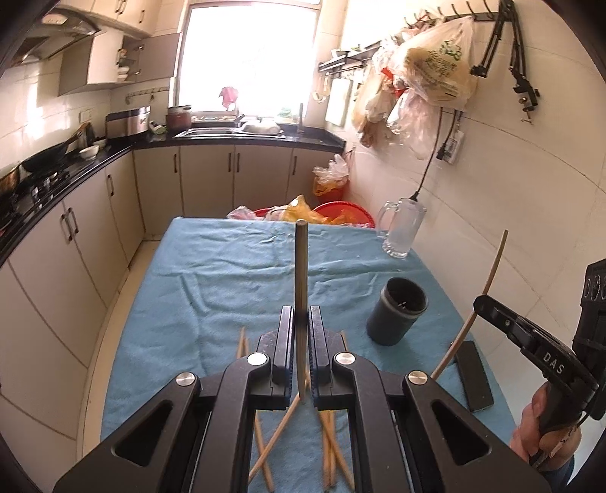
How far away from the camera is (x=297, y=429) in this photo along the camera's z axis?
0.243m

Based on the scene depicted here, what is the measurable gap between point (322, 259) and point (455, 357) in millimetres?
375

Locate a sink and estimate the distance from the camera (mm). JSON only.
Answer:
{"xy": [212, 132], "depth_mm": 1395}

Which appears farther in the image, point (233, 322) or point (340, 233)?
point (340, 233)

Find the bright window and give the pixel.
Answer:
(246,53)

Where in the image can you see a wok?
(46, 159)

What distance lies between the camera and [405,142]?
677 mm

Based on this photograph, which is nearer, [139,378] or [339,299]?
[139,378]

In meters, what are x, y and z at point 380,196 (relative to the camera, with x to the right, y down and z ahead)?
(0.376, -0.270, 1.044)

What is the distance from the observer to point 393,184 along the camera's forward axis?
93.3 centimetres

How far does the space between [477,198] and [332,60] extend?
1350 millimetres

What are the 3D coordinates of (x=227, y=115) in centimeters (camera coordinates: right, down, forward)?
(-63.3, -117.4, 166.6)

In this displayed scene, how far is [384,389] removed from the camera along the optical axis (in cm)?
6.1

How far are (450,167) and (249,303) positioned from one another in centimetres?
71.2

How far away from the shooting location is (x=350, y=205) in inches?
41.86

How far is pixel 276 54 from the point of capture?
1407 millimetres

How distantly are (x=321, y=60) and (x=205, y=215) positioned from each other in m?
1.565

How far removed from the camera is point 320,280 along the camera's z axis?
0.492 m

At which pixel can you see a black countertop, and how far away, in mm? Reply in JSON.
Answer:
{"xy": [242, 138], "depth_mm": 1291}

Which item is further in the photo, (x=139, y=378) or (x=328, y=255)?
(x=328, y=255)

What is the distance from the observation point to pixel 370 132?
1013 mm
